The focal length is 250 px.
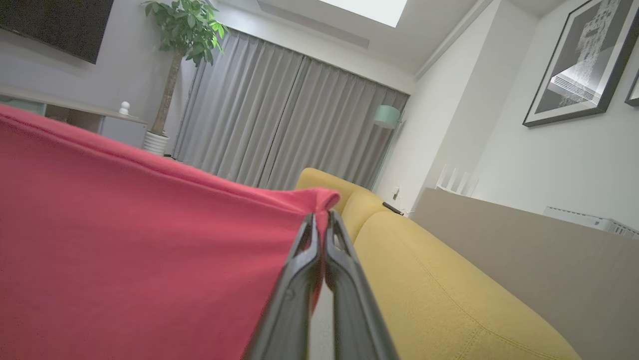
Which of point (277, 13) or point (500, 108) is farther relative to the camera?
point (277, 13)

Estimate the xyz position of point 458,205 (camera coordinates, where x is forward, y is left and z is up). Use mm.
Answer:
(1120, -632, -26)

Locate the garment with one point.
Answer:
[130,239]

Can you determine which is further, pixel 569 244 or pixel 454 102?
pixel 454 102

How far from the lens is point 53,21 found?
162.4 centimetres

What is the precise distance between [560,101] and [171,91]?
3.44 m

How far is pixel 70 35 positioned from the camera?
177.5 centimetres

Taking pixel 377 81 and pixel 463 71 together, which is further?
pixel 377 81

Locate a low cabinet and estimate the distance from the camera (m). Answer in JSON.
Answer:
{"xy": [115, 125], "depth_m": 2.197}

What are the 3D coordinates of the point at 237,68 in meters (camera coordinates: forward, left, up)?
(3.414, 1.146, 1.840)

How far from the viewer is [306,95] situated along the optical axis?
339.3cm

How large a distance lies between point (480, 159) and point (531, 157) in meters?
0.41

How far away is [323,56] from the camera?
3.28 meters

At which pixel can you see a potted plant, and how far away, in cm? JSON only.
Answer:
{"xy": [182, 30], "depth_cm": 253.9}

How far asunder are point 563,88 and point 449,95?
0.79m

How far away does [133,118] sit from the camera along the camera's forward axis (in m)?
2.40

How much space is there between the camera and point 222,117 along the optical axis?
3.51 metres

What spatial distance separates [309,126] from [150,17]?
2.09 metres

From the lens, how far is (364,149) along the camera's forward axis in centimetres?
343.6

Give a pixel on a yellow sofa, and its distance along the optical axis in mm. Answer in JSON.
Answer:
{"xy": [449, 290], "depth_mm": 506}

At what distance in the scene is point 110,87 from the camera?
235.4cm
